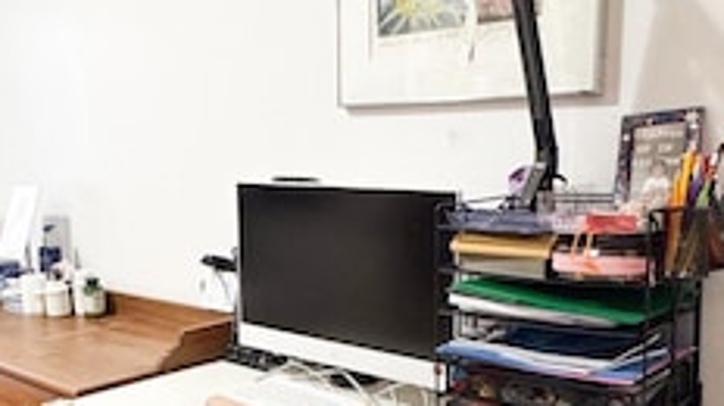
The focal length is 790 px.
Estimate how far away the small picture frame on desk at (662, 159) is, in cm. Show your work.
Endpoints: (661, 109), (661, 199)
Actual size: about 14.1 cm
Size in the image = 199 - 109 = 90 px
Distance from the camera = focal length * actual size / size in the image = 790 * 14.1 / 90 = 123.8 cm
